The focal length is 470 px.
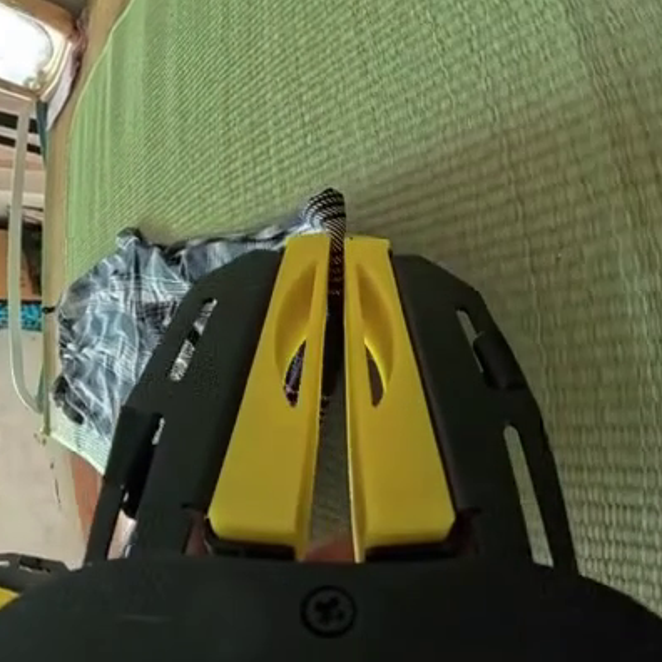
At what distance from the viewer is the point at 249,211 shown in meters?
0.33

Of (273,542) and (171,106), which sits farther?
(171,106)

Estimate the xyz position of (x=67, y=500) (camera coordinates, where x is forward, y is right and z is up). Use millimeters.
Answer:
(2839, -1751, -1194)

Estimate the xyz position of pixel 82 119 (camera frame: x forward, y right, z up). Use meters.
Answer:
(0.759, -0.477, 0.383)

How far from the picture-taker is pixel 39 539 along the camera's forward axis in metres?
2.69

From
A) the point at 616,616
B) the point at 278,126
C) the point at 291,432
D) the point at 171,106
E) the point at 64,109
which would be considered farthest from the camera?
the point at 64,109

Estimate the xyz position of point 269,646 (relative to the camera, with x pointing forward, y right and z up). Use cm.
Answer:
(4.7, -0.7, -3.6)

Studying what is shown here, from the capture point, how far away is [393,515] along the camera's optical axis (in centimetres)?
6.7

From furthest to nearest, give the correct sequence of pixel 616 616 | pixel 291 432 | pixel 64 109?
pixel 64 109, pixel 291 432, pixel 616 616

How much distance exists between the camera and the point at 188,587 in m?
0.05

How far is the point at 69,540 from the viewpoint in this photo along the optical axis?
281.0cm

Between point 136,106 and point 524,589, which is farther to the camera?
point 136,106

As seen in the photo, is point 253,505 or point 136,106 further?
point 136,106

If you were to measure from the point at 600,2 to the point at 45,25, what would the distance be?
1.07 metres

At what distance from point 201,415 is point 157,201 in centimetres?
44.4

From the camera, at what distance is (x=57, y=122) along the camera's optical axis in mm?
964

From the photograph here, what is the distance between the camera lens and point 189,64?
40.3cm

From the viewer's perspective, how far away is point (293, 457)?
7.3 centimetres

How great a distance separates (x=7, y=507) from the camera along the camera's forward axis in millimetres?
2579

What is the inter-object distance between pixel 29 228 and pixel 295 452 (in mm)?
2719

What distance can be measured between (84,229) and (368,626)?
816 mm

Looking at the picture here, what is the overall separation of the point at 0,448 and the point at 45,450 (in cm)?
30.1

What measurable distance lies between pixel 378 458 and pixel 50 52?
1207 mm
